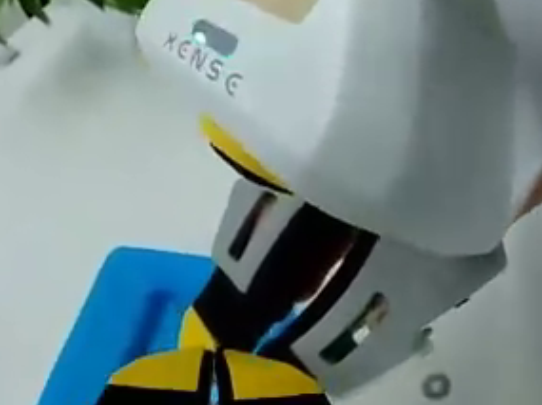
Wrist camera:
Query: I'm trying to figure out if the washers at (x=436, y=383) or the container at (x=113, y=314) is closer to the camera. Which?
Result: washers
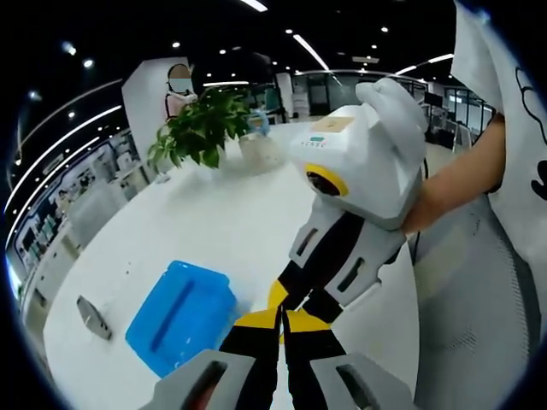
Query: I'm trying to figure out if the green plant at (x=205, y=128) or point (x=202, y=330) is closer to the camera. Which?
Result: point (x=202, y=330)
